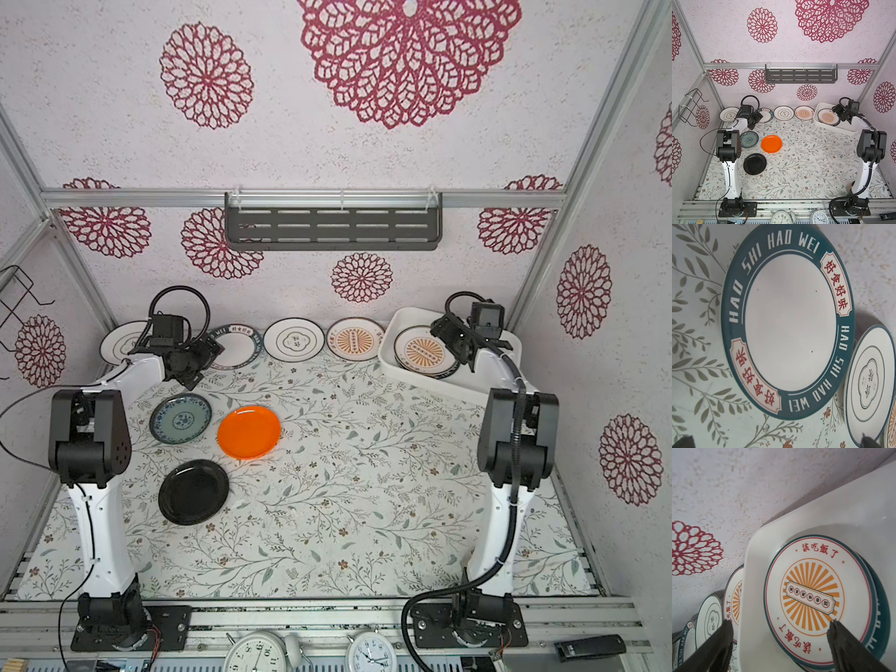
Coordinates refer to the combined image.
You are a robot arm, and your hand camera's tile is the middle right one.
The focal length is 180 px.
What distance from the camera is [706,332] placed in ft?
0.437

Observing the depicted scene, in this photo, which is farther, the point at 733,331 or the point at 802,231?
the point at 802,231

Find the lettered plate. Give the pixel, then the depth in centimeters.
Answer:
(789,319), 18.6 centimeters

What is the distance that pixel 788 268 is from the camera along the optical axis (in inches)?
7.04

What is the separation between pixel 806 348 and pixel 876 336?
0.515ft

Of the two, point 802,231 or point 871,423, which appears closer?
point 802,231

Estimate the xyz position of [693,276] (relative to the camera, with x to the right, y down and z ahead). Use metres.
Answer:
(-0.067, -0.041, 0.128)

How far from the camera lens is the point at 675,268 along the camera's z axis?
0.395 ft

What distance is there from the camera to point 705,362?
132mm

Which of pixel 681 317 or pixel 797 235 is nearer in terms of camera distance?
pixel 681 317

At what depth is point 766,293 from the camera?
16.4cm

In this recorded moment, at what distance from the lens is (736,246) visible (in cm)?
15.1

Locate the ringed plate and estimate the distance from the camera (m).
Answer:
(870, 381), 0.297 m

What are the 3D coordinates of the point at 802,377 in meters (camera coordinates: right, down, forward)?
(0.020, 0.045, 0.196)

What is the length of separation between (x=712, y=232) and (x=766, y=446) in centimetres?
18.6

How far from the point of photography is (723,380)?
0.466 ft

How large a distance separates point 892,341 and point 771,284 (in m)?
0.262

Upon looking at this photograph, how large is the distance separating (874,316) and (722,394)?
0.263 meters

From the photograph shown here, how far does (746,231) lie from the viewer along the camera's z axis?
15.7 cm
